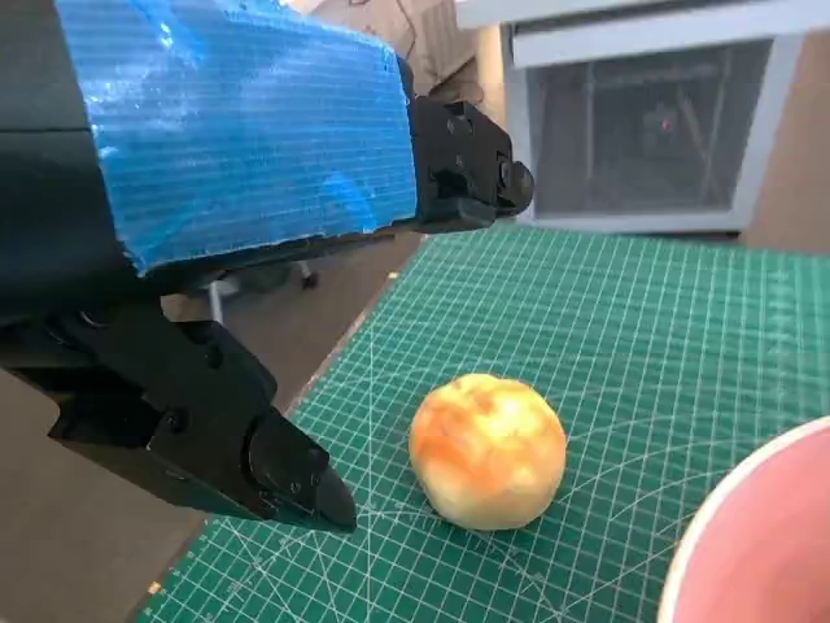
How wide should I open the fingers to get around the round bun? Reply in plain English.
Approximately 0.075 meters.
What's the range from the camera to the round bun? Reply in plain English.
I'd say 0.227 meters.
